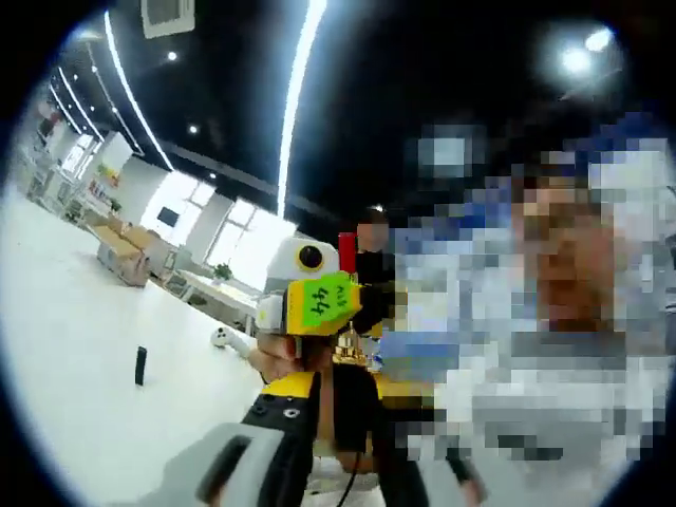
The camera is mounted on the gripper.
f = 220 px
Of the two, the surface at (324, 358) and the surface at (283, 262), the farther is the surface at (283, 262).
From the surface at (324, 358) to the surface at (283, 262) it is 9.7 cm.
